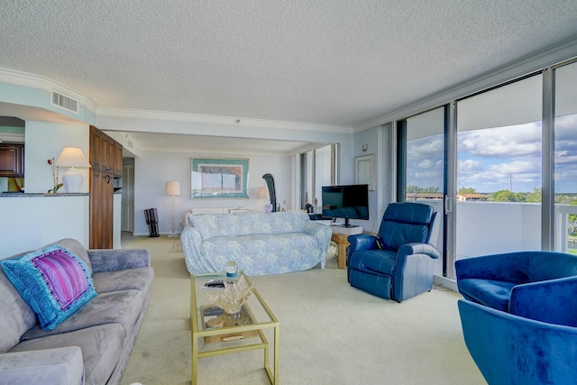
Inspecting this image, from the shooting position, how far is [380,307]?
9.72 feet

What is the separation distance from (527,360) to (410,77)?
2.86 meters

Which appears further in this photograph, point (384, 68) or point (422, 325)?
point (384, 68)

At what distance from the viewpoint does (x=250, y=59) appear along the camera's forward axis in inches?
109

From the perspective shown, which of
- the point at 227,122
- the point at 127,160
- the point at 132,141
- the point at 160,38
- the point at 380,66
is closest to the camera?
the point at 160,38

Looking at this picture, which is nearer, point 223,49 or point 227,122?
point 223,49

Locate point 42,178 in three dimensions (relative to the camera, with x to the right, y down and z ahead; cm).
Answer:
(-321, -18, 381)

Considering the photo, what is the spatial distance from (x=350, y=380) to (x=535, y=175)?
2.68 metres

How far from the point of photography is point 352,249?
3.63 metres

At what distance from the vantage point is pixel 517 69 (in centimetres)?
284

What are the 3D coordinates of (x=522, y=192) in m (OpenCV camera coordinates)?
(2.42, 0.00, 3.02)

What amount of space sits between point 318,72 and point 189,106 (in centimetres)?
217

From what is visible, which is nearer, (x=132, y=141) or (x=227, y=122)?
(x=227, y=122)

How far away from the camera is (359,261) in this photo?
346 centimetres

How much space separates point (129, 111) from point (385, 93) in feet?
12.3

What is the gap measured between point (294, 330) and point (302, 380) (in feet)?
2.16

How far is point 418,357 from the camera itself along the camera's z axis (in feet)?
6.72

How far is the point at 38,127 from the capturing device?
3840 mm

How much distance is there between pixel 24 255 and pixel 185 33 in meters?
1.89

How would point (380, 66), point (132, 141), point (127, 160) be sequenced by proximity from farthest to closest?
1. point (127, 160)
2. point (132, 141)
3. point (380, 66)

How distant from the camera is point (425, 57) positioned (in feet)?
8.96

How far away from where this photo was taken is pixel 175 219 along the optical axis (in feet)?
27.0

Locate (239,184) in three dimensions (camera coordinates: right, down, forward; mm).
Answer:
(-1469, -243, 8719)
